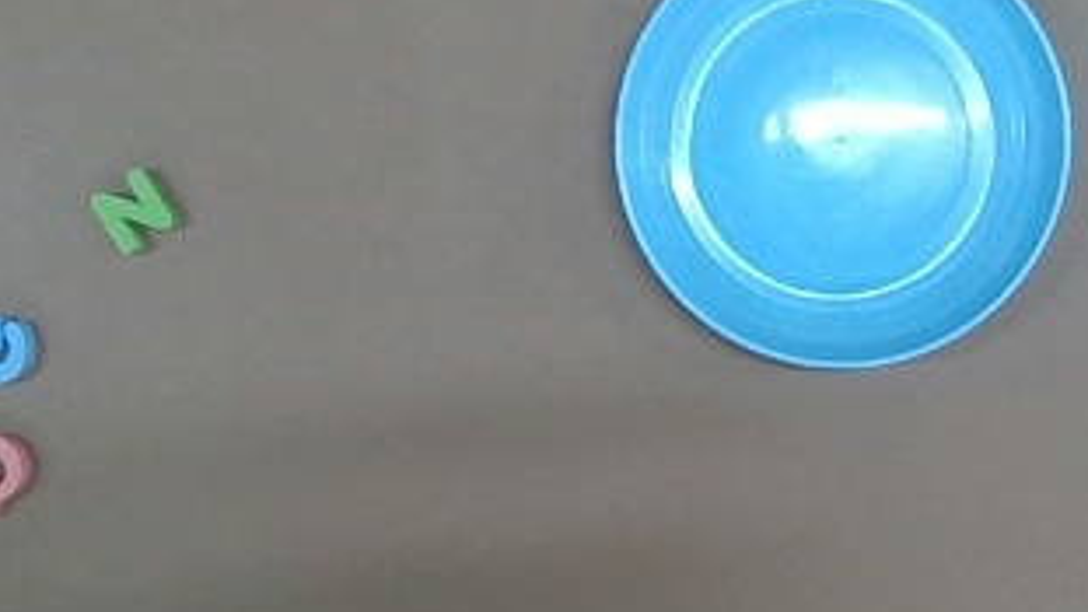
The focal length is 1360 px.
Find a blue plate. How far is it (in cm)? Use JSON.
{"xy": [841, 148], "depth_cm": 60.5}
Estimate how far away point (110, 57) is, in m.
0.622
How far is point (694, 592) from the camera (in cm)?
62.3
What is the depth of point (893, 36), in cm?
60.2
